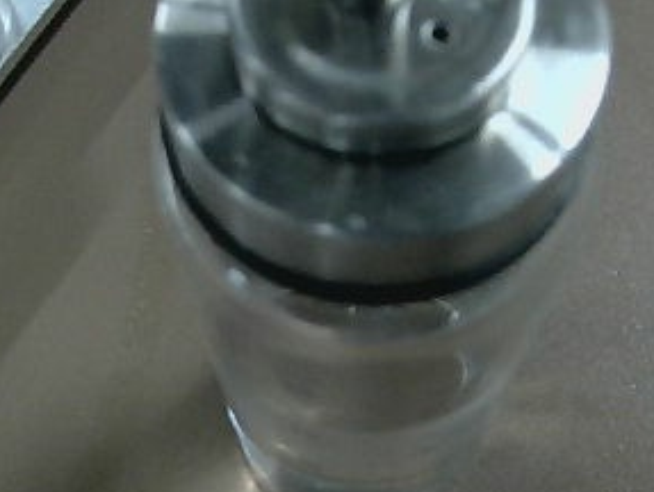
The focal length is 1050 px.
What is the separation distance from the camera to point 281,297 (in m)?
0.12

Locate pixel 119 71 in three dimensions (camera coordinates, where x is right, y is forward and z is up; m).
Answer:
(-0.060, 0.304, 0.050)

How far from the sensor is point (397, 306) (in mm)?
122

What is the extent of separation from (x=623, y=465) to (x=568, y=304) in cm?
4.3

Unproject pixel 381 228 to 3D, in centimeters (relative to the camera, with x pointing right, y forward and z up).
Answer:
(0.6, 11.0, 0.2)

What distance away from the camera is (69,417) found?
26.7 centimetres

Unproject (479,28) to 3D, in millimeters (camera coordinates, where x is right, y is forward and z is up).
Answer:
(16, 109, 22)

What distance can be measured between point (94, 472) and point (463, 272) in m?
0.17

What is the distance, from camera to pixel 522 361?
27.2 cm

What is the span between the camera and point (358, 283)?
11.8 cm

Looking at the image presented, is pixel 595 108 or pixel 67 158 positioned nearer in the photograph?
pixel 595 108

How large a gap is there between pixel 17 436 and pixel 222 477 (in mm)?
54

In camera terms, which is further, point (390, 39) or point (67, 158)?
point (67, 158)

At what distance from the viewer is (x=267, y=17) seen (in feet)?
0.36

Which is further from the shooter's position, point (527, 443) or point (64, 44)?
point (64, 44)

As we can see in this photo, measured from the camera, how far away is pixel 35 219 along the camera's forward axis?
28.7 cm

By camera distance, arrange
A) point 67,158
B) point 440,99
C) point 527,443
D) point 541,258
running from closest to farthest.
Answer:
point 440,99, point 541,258, point 527,443, point 67,158

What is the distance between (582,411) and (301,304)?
0.16 m

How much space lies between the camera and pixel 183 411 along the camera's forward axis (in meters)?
0.27

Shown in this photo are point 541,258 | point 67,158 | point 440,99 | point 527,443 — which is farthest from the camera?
point 67,158

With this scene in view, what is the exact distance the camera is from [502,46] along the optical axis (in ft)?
0.36

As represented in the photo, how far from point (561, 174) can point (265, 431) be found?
0.09m
